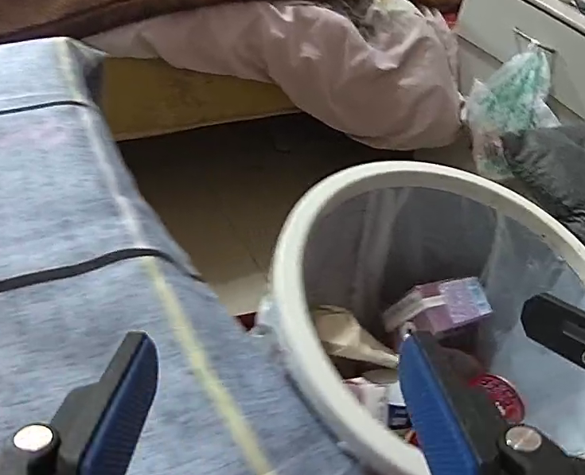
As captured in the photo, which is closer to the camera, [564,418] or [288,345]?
[288,345]

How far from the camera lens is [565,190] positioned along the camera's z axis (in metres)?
0.498

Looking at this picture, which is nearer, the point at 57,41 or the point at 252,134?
the point at 57,41

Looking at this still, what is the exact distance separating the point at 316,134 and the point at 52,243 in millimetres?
980

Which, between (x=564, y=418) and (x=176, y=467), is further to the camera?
(x=564, y=418)

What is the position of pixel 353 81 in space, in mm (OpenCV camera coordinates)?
(112, -281, 852)

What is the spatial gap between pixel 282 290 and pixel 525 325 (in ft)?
0.370

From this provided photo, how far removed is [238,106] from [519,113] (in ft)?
1.668

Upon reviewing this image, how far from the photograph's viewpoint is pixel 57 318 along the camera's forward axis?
19.8 cm

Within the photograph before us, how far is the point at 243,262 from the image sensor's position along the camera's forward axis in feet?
2.844

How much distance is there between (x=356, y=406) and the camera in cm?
19.6

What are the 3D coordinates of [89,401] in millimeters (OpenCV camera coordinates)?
(-40, 33, 87)

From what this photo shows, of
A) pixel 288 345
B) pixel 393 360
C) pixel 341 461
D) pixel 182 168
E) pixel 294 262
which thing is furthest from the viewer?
pixel 182 168

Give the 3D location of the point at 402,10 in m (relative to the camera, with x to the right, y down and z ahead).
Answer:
(0.214, -0.432, 0.853)

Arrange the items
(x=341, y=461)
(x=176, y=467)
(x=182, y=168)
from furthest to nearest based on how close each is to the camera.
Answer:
(x=182, y=168) > (x=341, y=461) > (x=176, y=467)

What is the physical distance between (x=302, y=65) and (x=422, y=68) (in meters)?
0.253

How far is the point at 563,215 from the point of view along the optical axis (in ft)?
1.646

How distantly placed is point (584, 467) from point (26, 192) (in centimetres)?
27.8

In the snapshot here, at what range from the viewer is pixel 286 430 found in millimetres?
189

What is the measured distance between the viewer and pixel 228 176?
1.024m

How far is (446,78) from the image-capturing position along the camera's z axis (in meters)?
0.904

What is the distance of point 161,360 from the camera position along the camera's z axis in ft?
0.637

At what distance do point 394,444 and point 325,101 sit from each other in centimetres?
75.5
